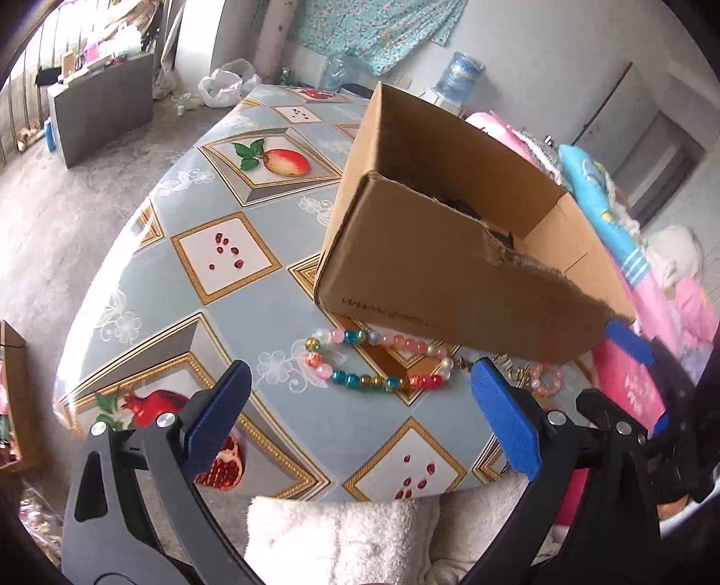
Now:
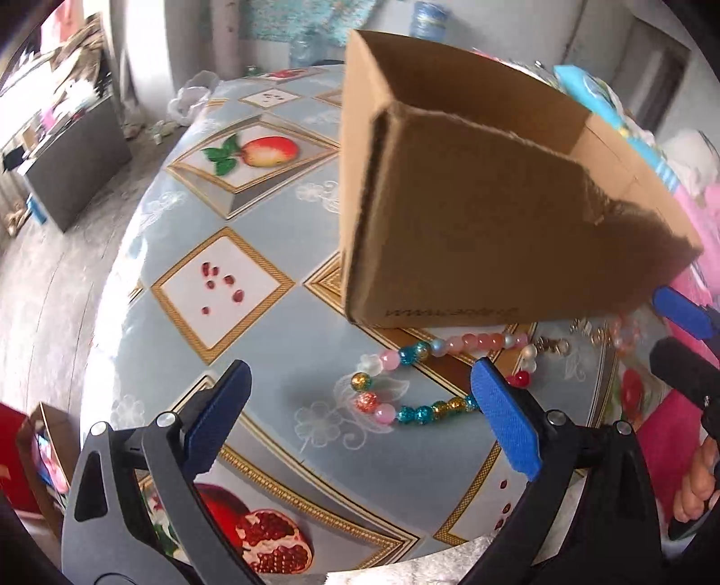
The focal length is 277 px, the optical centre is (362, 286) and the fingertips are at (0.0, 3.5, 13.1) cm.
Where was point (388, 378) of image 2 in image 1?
[332, 349]
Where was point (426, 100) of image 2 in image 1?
[412, 162]
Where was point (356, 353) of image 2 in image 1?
[313, 326]
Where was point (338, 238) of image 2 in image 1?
[322, 244]
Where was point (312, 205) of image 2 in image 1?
[308, 215]
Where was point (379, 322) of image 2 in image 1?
[335, 307]
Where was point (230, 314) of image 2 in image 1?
[229, 275]
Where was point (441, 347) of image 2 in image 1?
[376, 338]
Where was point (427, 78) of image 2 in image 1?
[421, 144]
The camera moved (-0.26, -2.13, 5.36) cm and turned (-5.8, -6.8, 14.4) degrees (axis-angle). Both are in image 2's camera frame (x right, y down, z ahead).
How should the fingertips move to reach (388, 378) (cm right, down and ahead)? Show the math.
In image 1: (332, 349)
Lens distortion: small
With the camera's turn undone = (332, 349) rotated by (5.8, 6.8, -14.4) degrees = (378, 321)
Parallax in y = 321 − 378 = -57 px
Pixels from centre = 321 − 286 = 35 px
Depth = (focal length × move down − pixels from centre × move ahead) ÷ parallax = (277 × (-2.13) − 35 × 5.36) ÷ (-57) = (-590.01 − 187.6) ÷ (-57) = -777.61 ÷ (-57) = 13.6 cm
Right of the camera ≈ 1.3 cm
Down from the camera ≈ 4.7 cm
Offset = (right, down, depth) − fingertips = (1.3, 4.7, 13.6) − (0.0, 3.5, 13.1) = (1.3, 1.2, 0.5) cm
Would the fingertips close on that exact spot? maybe
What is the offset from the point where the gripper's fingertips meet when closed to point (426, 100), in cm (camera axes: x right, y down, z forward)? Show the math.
In image 1: (412, 162)
Lens distortion: significant, but it mostly cancels in the depth
With the camera's turn undone = (412, 162) rotated by (5.8, 6.8, -14.4) degrees = (411, 110)
Parallax in x = 411 − 426 = -15 px
Pixels from centre = 411 − 362 = 49 px
Depth = (focal length × move right − pixels from centre × move ahead) ÷ parallax = (277 × (-0.26) − 49 × 5.36) ÷ (-15) = (-72.02 − 262.64) ÷ (-15) = -334.66 ÷ (-15) = 22.3 cm
Right of the camera ≈ 6.4 cm
Down from the camera ≈ -18.4 cm
Offset = (right, down, depth) − fingertips = (6.4, -18.4, 22.3) − (0.0, 3.5, 13.1) = (6.4, -21.9, 9.2) cm
Would the fingertips close on that exact spot? no
